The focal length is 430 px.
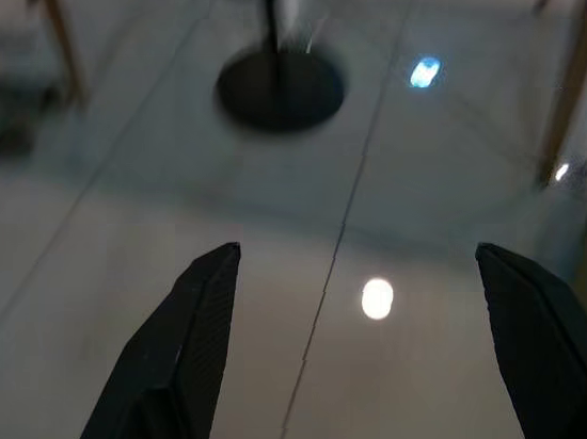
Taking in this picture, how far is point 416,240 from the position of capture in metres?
0.879

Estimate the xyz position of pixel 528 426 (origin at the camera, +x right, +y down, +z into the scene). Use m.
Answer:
(0.044, 0.039, 0.081)

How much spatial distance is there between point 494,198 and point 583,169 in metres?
0.220

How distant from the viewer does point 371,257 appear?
873mm

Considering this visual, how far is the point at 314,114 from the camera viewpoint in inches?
41.25

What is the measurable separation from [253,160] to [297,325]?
0.393 metres

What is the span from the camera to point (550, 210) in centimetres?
88.1

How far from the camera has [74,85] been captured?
1.085 m

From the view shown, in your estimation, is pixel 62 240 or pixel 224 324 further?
pixel 62 240

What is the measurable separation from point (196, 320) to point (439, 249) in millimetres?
845

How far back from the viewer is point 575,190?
89.8 cm

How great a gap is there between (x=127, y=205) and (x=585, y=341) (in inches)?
39.07

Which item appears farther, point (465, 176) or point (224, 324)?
point (465, 176)

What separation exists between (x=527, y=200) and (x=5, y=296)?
110.2 cm

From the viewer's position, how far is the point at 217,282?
93 millimetres

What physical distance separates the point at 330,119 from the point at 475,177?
0.362m

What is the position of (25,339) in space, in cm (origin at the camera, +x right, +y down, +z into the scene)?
(-52.4, 23.4, 88.3)

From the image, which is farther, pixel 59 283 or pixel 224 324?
pixel 59 283

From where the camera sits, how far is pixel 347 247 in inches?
34.87

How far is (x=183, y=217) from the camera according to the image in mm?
942

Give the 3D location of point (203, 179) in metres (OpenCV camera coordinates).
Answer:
(-0.202, -0.091, 0.986)
